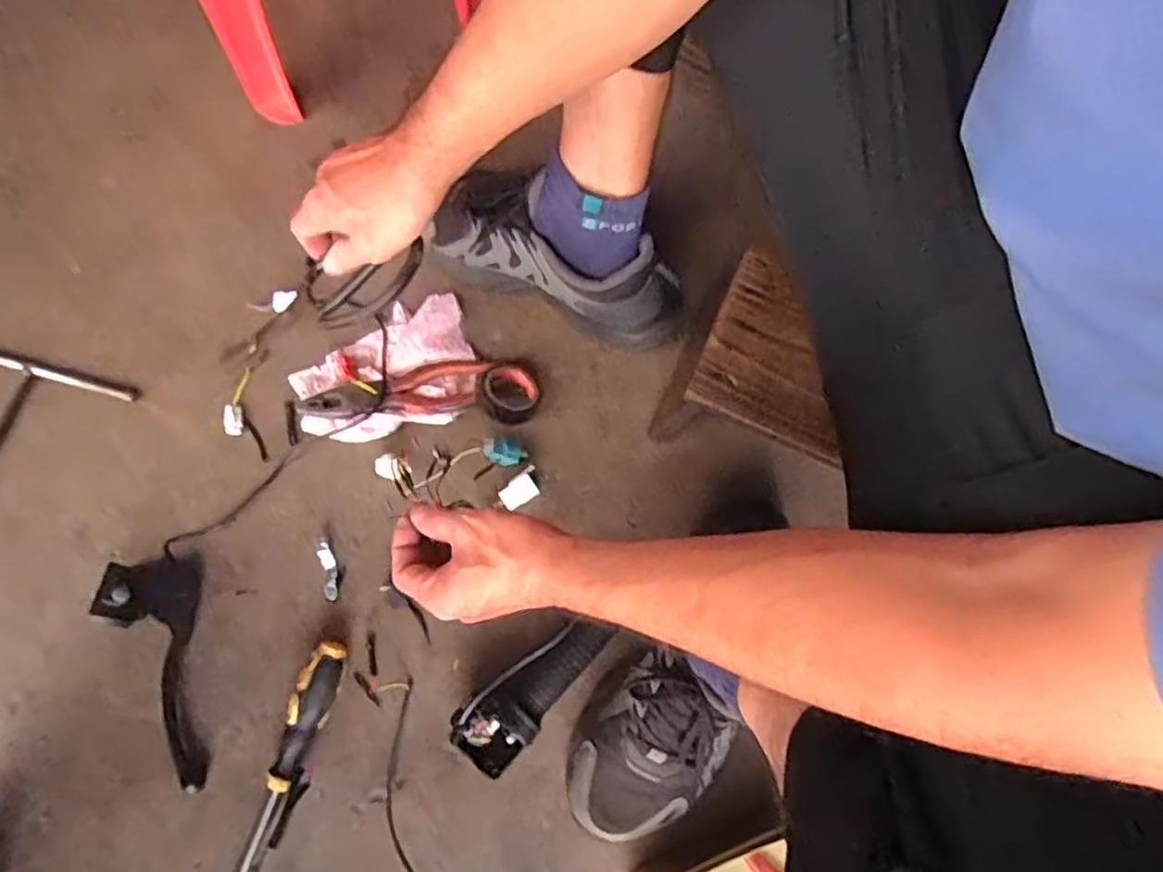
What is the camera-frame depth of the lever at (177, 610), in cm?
54.8
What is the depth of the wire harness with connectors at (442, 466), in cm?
59.8
